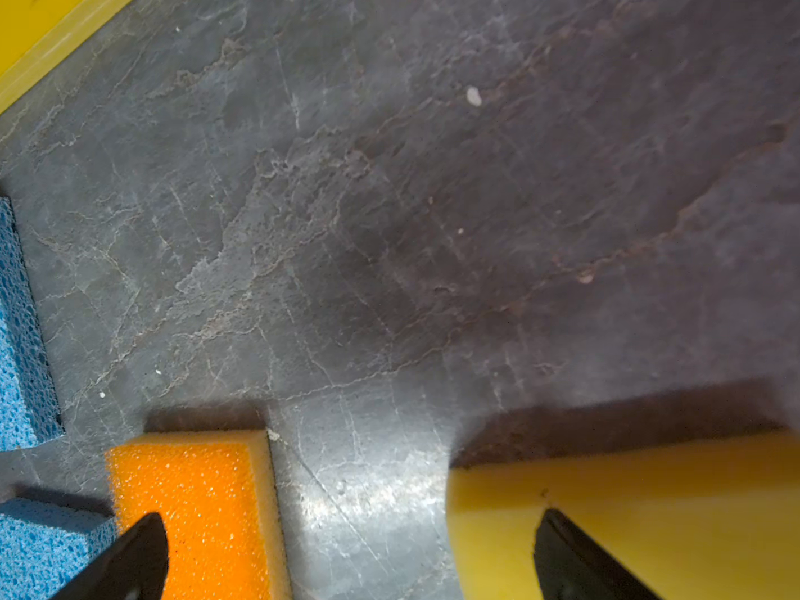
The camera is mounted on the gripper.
For a vector drawn from the yellow sponge seen at (677, 519) to the orange sponge seen at (204, 519) in image coordinates, does its horizontal component point left or right?
=> left
Suppose the yellow sponge seen at (677, 519) gets flicked horizontally so it crosses the whole picture before leaving. Does it go left or right?
=> left
If the camera faces along -z, as in OpenGL, which would have the smaller z coordinate, the yellow sponge seen at (677, 519) or the orange sponge seen at (204, 519)?
=> the orange sponge
Suppose a laser rangefinder on the camera measures both. Which reflection returns sooner, the yellow sponge seen at (677, 519) or the orange sponge seen at (204, 519)?
=> the yellow sponge
If the orange sponge seen at (204, 519) were moved farther out on its current side of the gripper, which way would it go in the image, right or left?
=> left
